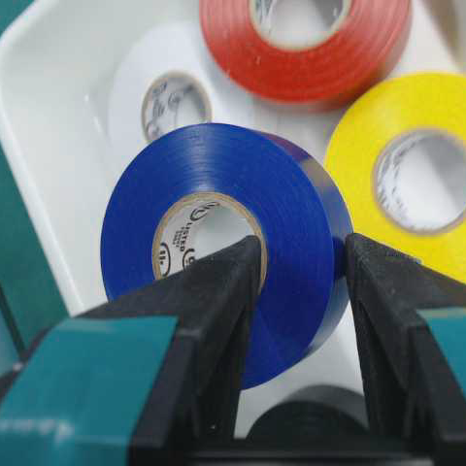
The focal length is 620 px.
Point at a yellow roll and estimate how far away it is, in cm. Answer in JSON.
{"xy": [452, 104], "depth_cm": 19.7}
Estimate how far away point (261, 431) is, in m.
0.245
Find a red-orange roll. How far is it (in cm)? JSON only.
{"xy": [329, 73], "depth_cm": 20.4}
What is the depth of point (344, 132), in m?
0.213
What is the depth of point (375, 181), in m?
0.210
